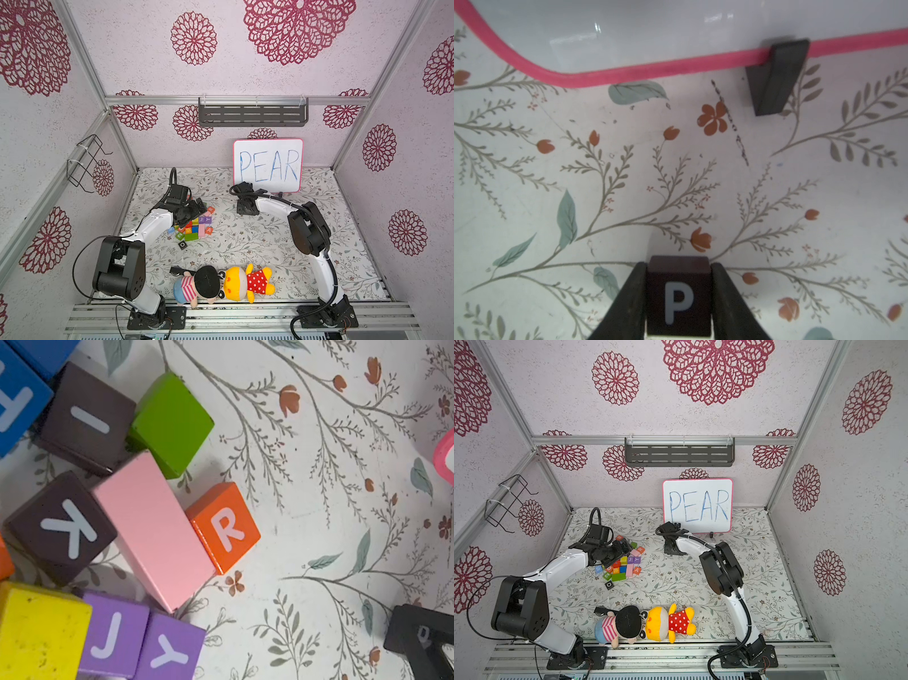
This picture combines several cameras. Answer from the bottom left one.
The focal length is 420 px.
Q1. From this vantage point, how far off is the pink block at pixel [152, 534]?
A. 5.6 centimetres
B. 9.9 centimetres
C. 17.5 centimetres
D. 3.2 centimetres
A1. C. 17.5 centimetres

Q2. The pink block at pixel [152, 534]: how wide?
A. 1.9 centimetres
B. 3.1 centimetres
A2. B. 3.1 centimetres

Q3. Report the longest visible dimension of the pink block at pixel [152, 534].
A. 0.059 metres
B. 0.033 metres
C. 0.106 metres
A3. A. 0.059 metres

